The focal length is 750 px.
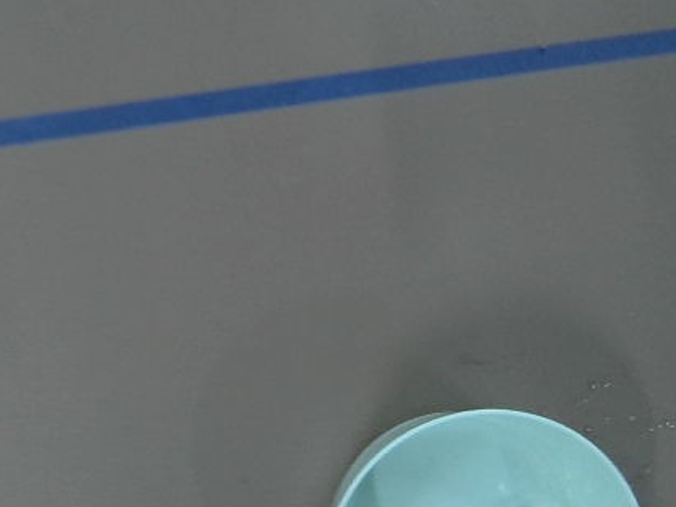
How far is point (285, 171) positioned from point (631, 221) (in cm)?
14.8

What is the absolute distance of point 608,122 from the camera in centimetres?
32.6

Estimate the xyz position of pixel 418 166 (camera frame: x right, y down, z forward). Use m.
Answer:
(0.033, -0.035, 0.311)

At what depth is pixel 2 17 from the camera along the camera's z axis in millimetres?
280

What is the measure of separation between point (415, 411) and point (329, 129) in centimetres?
12.0

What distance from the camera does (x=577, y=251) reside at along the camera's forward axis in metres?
0.324

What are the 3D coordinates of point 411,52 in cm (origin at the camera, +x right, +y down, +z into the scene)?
(3.0, -8.2, 30.9)

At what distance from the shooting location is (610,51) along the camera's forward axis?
1.067ft

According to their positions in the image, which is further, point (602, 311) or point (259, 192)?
point (602, 311)

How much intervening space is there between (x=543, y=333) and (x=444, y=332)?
4.2 centimetres

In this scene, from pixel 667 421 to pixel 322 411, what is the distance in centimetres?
14.8

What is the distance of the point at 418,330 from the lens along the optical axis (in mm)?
312

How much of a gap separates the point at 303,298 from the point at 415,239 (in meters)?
0.052

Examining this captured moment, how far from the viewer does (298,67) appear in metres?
0.301

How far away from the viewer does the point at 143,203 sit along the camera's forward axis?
291 mm

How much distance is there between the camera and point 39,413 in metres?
0.286

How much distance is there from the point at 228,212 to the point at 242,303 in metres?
0.037

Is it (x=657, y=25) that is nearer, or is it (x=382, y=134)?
(x=382, y=134)

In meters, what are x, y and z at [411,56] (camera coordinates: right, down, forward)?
(0.030, -0.080, 0.309)

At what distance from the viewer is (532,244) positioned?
1.050ft
